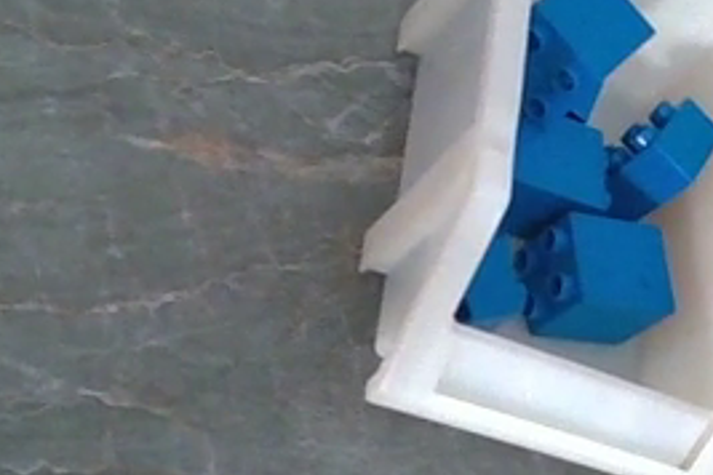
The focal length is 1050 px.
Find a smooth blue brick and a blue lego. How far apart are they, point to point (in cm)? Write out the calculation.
Smooth blue brick: pixel (559, 156), depth ≈ 34.4 cm
Blue lego: pixel (594, 270), depth ≈ 33.4 cm
Difference across the image ≈ 3.9 cm
Depth difference = 34.4 - 33.4 = 1.0 cm
Distance = √(difference across the image² + depth difference²) = √(3.9² + 1.0²) = 4.0 cm
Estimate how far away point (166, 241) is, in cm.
29.9
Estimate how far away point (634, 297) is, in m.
0.338
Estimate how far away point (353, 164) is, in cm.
34.4
